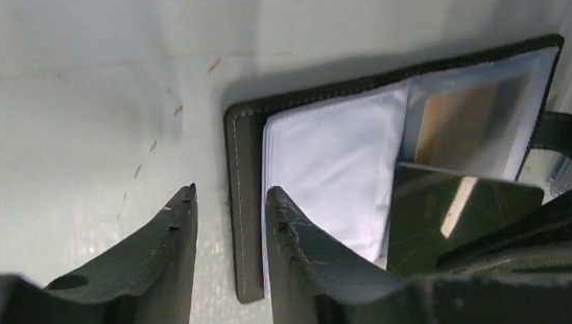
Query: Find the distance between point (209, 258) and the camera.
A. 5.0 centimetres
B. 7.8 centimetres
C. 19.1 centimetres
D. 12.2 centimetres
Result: C. 19.1 centimetres
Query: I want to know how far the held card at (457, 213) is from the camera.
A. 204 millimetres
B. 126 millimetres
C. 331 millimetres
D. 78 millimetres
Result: A. 204 millimetres
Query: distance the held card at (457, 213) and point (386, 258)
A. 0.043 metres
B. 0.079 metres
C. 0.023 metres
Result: A. 0.043 metres
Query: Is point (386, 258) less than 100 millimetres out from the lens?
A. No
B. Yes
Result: A. No
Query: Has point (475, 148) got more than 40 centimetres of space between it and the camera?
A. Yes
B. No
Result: B. No
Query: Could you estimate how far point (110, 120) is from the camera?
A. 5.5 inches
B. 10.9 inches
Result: A. 5.5 inches
